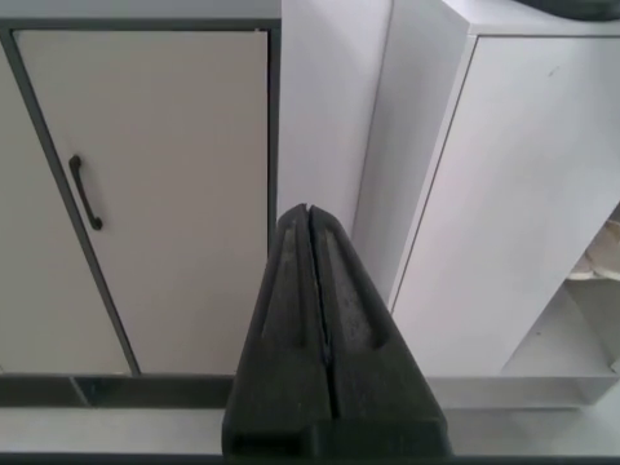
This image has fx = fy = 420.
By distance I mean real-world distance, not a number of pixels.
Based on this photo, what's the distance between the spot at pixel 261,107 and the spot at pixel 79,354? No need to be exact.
25 in
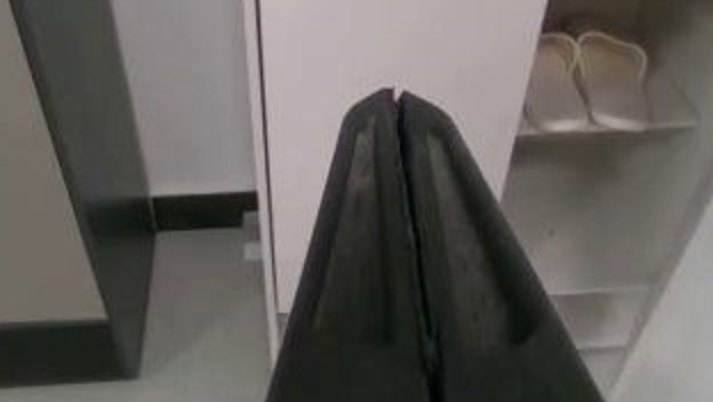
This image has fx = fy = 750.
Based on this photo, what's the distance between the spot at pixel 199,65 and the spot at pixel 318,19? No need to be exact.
17 in
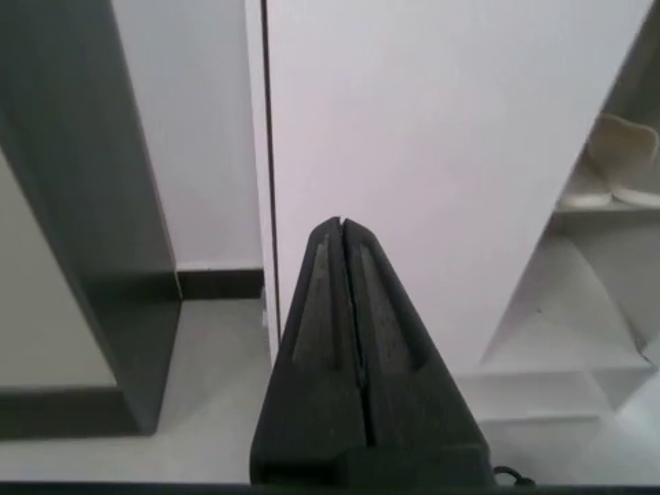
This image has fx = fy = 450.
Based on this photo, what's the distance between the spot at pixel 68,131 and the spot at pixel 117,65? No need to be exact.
7 in
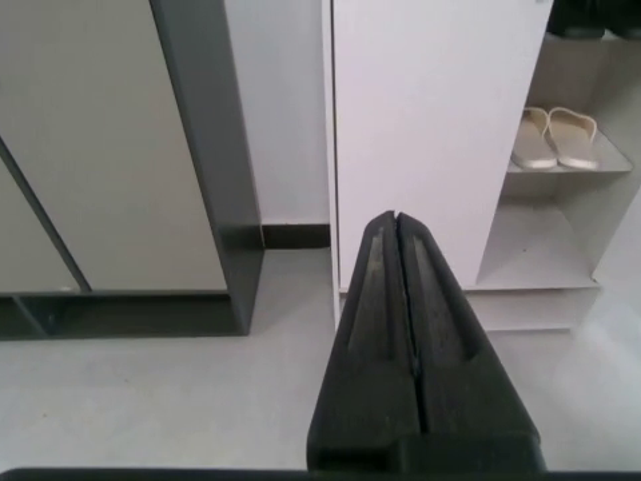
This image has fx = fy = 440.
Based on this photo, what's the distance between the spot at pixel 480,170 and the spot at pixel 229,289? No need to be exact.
20 in
